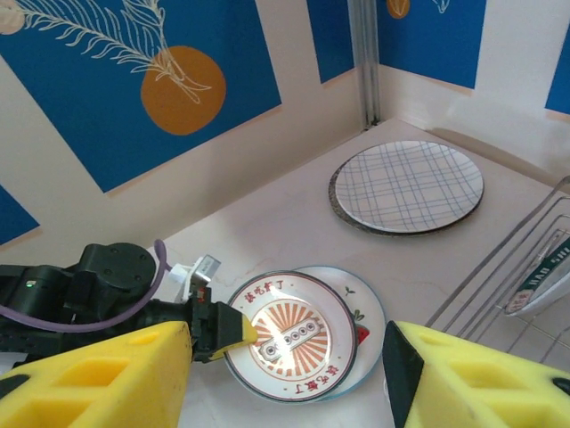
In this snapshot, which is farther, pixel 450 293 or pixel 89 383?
pixel 450 293

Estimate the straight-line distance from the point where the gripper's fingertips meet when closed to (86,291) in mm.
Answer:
281

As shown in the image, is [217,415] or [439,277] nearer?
[217,415]

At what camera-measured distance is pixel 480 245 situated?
1.762 feet

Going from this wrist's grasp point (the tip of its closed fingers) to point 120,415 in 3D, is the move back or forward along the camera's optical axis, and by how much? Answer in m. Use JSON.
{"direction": "back", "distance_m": 0.037}

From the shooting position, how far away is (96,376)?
72 mm

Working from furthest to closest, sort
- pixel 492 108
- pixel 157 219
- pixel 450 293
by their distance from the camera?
1. pixel 157 219
2. pixel 492 108
3. pixel 450 293

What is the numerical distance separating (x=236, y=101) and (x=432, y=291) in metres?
0.511

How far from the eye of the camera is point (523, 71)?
548 mm

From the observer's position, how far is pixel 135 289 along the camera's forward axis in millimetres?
324

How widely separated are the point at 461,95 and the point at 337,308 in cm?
48.1

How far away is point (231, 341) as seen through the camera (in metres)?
0.412

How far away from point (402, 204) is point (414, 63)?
326 mm

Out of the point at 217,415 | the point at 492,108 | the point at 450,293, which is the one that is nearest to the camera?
the point at 217,415

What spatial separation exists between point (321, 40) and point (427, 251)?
495 millimetres

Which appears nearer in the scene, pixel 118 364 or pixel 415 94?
pixel 118 364

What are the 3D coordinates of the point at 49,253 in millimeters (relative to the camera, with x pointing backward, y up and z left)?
(-680, -78, 459)

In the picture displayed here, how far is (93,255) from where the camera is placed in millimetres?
321

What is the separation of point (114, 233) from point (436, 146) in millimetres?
682

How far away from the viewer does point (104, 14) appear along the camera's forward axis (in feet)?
1.766

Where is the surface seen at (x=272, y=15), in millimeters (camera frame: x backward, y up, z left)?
(-669, 381, 20)

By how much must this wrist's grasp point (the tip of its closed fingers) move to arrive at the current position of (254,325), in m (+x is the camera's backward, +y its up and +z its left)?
(-0.391, -0.120, 0.042)

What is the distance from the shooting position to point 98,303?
0.313 metres

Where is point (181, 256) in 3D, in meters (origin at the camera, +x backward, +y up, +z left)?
(-0.682, -0.083, 0.199)

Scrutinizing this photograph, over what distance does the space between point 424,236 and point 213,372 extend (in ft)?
1.273

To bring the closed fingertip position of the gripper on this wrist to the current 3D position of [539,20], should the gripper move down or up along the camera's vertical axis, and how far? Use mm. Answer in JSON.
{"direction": "up", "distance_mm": 309}

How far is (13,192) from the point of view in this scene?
592 millimetres
